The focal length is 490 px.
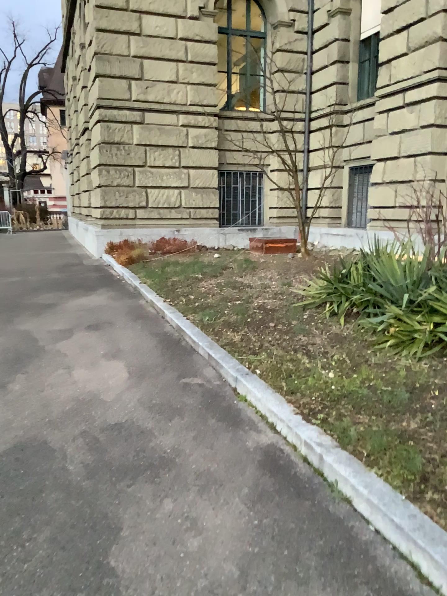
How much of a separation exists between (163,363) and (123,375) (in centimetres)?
41

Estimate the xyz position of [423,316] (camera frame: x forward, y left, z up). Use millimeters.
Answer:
(4359, -1781, -223)

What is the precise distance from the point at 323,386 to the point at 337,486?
3.97ft

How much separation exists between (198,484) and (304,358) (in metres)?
1.90

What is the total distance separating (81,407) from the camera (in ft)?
11.5

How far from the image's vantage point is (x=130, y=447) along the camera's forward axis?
2945 millimetres

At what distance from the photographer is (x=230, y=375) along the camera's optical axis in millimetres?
3900

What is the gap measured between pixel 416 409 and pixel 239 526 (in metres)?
1.45

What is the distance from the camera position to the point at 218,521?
7.46 ft

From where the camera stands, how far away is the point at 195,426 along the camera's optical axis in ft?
10.6

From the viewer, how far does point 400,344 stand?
172 inches

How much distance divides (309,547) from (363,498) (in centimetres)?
34

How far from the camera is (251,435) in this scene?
3100 mm

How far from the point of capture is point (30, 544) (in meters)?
2.12

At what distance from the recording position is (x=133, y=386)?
3.89 metres

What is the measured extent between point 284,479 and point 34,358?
112 inches

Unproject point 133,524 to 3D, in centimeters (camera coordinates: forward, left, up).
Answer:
(225, 41, -106)

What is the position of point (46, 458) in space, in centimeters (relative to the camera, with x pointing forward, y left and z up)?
(281, 101, -96)
